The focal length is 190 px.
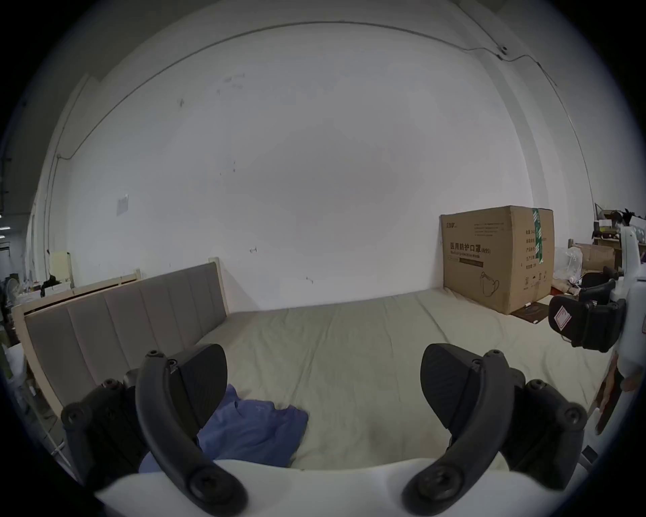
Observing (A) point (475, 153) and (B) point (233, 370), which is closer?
(B) point (233, 370)

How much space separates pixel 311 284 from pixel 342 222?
1.409 feet

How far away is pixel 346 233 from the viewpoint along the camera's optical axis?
114.8cm

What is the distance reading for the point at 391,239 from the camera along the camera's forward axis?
1156mm

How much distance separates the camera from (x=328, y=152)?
3.547ft

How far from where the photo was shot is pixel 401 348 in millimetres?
592

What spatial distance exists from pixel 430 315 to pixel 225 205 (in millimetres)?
1341

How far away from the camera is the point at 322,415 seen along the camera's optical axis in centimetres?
35.6

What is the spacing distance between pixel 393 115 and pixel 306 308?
1.433m

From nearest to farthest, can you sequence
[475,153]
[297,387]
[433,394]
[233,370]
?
[433,394]
[297,387]
[233,370]
[475,153]

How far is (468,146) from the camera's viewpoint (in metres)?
1.038

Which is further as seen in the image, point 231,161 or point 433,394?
point 231,161

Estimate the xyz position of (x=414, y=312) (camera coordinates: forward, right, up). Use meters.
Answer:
(0.867, 0.457, -0.264)

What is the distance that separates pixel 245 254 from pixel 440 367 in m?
1.216

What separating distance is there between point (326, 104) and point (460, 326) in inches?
59.03

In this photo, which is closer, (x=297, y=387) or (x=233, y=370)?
(x=297, y=387)

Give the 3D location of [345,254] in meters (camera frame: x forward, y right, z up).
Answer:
(1.162, 0.136, 0.029)

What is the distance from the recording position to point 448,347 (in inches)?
2.72

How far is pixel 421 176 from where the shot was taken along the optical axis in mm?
1098

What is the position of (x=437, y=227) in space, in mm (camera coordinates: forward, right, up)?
(1149, 780, 219)

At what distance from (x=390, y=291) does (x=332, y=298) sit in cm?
37.9

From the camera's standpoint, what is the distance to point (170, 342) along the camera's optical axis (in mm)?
575

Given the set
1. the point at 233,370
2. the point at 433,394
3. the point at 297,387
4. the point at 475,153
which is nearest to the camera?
the point at 433,394
